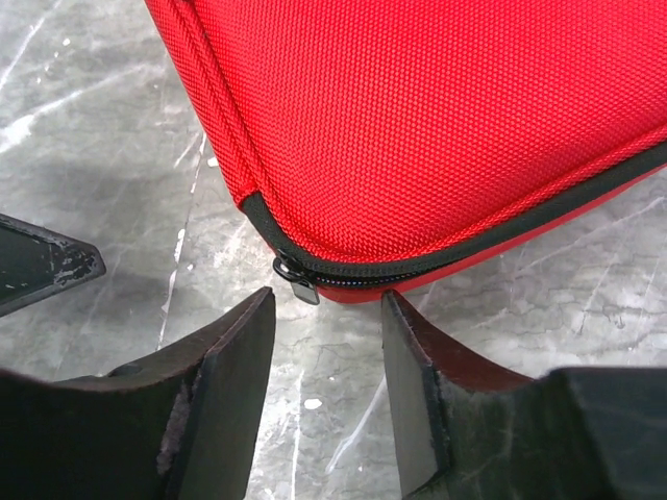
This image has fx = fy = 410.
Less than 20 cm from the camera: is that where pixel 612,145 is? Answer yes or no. yes
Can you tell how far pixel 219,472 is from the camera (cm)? 8.5 cm
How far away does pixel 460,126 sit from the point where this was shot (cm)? 13.3 cm
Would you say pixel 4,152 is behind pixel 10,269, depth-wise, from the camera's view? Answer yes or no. yes
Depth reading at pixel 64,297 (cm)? 22.0 cm
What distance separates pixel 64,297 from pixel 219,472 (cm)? 18.5 cm
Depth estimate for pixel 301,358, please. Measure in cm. 20.9 cm
